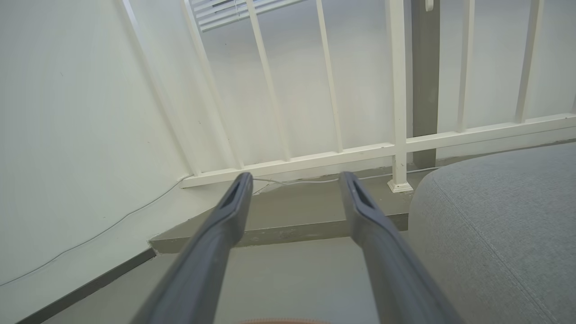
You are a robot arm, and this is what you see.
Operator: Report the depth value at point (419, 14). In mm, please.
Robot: Approximately 696 mm.
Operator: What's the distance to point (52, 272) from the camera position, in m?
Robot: I'd estimate 0.669 m.
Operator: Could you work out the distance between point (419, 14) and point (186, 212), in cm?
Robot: Approximately 110.4 cm.
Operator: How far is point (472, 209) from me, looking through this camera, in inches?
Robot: I'd estimate 12.2 in.
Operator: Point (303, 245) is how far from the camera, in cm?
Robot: The camera is 72.9 cm from point (303, 245).
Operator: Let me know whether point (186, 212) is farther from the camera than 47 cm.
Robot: yes
